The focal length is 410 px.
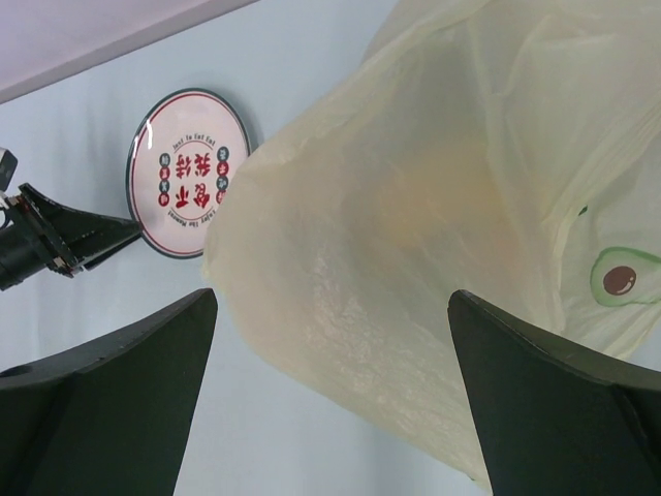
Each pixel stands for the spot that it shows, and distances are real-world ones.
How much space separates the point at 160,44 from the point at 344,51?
0.270m

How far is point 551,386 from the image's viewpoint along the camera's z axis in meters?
0.080

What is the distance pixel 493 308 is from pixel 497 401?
1.11 inches

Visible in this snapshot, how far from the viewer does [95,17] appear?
512 millimetres

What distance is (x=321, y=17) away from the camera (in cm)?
41.5

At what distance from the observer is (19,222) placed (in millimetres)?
415

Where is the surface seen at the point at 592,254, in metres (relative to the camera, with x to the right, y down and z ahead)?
(0.198, 0.003, 0.307)

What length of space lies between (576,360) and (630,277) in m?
0.262

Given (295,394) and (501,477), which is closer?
(501,477)

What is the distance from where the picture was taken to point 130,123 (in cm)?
54.3

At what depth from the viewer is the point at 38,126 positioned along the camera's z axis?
2.103 ft

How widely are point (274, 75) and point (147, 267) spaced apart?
29.4 cm

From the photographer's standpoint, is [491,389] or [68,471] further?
[491,389]

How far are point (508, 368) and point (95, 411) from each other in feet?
0.301

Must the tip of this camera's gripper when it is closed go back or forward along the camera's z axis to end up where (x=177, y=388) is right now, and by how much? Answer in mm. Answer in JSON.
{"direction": "back", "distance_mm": 35}

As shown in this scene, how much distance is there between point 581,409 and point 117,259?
0.598 metres

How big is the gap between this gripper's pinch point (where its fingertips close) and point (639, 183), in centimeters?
28.2

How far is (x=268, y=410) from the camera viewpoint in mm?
449

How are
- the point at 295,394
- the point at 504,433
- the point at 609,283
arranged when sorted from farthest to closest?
the point at 295,394 → the point at 609,283 → the point at 504,433

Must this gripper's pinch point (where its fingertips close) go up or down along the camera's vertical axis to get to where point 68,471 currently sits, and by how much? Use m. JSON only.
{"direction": "down", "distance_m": 0.022}

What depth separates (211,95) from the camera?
466 mm

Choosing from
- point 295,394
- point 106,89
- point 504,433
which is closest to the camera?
point 504,433

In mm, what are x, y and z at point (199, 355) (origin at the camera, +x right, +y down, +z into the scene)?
(-45, 35, 133)

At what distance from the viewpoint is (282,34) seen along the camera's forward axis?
435 millimetres

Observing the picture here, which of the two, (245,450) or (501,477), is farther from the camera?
(245,450)

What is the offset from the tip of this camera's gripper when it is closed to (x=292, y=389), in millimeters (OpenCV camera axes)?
(-45, 132, 285)

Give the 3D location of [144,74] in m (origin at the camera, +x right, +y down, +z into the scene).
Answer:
(-0.254, -0.233, 0.531)
